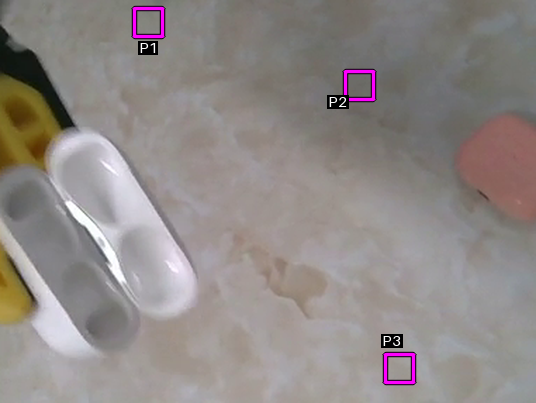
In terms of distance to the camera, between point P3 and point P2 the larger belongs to point P2.
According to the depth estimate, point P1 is 494mm from the camera.
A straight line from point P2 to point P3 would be 189mm long.
